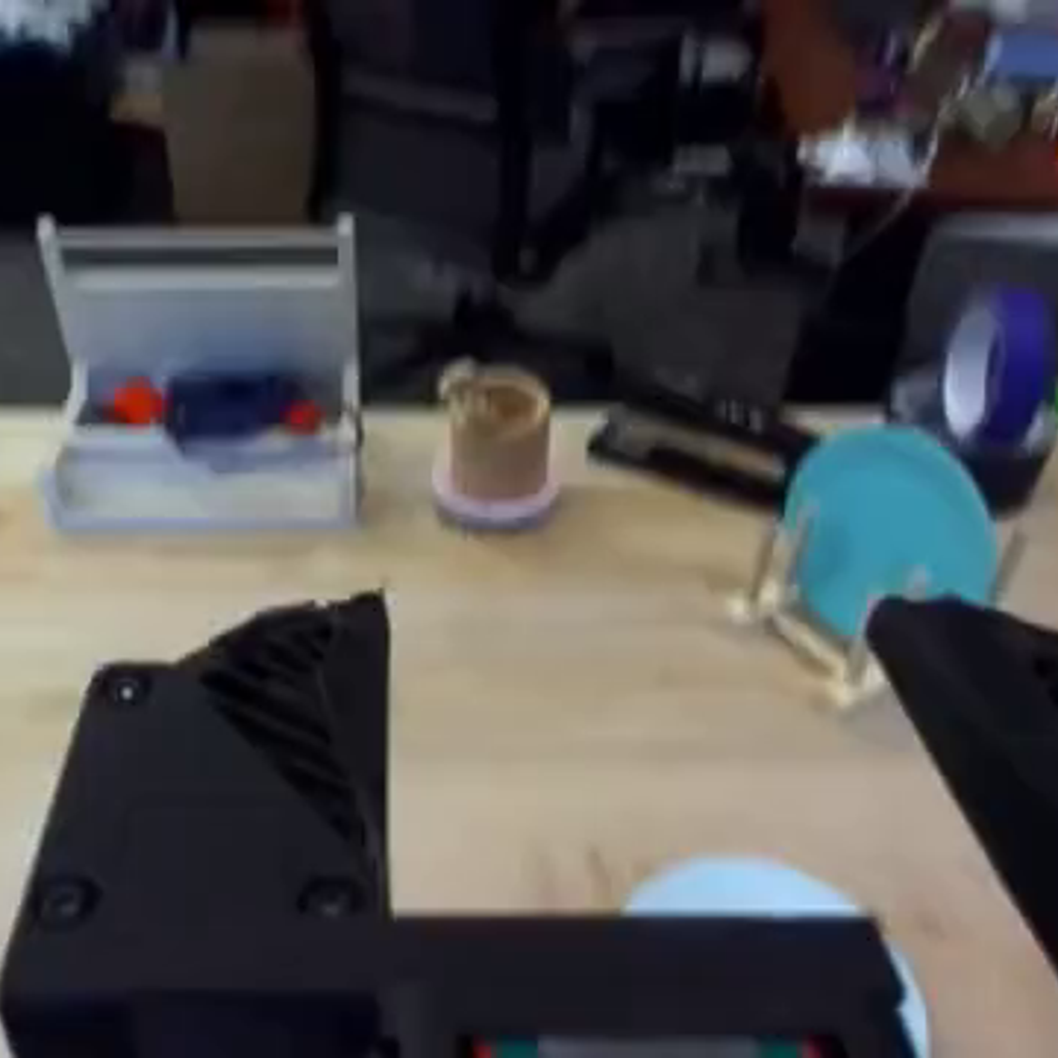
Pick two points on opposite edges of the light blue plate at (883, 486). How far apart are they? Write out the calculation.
Actual span ≈ 9.0 cm
Edges: (802, 545), (979, 499)
Span in the image = sqrt((979 - 802)^2 + (545 - 499)^2) = 183 px
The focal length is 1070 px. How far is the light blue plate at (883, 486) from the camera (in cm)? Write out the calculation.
Depth = focal length * actual span / span in the image = 1070 * 9.0 / 183 = 52.6 cm
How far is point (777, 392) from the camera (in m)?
2.363
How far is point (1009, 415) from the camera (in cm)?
59.3
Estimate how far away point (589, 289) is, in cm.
278.4
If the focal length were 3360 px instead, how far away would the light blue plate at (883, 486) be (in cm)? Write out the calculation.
Depth = focal length * actual span / span in the image = 3360 * 9.0 / 183 = 165.2 cm
